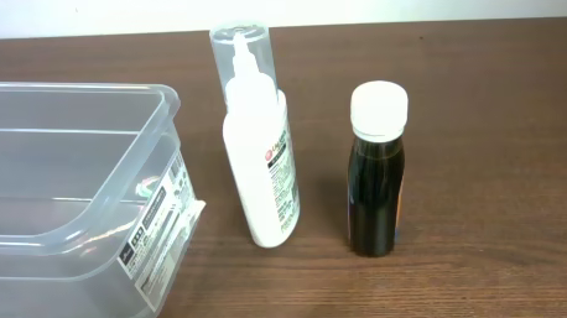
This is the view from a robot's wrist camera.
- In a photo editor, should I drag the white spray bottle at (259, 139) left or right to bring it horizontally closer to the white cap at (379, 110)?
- Right
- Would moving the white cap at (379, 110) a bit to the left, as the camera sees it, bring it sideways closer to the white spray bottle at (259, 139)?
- Yes
